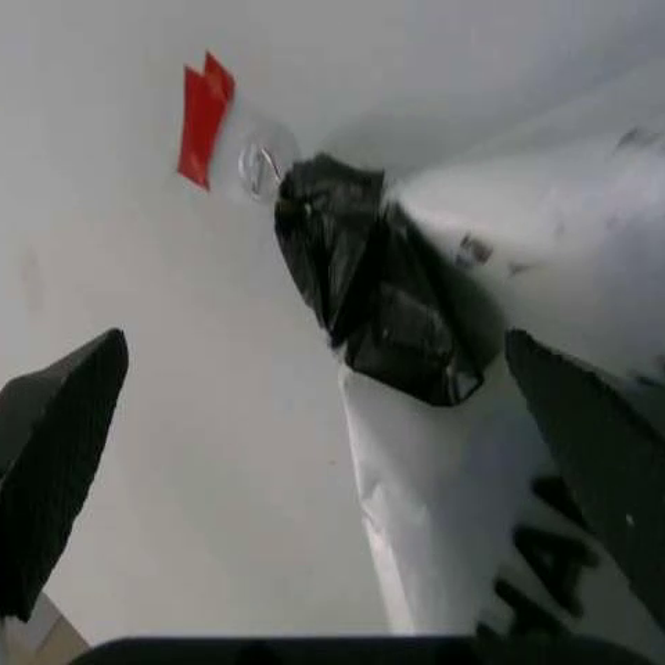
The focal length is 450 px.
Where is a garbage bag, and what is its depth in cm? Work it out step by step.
Location: (356, 255)
Edge pixels: (317, 319), (429, 252)
Size in the image = sqrt((429 - 317)**2 + (319 - 252)**2) = 131 px
True size ~ 6.0 cm
Distance = focal length * true size / size in the image = 450 * 6.0 / 131 = 20.6 cm
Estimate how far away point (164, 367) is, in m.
0.373
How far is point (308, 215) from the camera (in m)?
0.225
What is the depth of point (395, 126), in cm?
20.8
